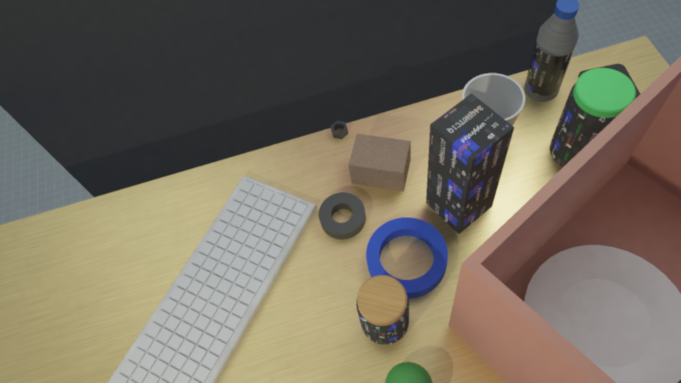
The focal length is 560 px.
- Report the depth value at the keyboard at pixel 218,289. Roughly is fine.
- About 784 millimetres.
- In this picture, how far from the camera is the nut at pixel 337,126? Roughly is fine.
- About 912 millimetres.
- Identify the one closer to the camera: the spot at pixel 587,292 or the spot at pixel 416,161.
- The spot at pixel 587,292.
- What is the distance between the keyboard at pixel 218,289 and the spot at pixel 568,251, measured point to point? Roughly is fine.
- About 484 millimetres.
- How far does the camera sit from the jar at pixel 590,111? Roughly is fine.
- About 715 millimetres.
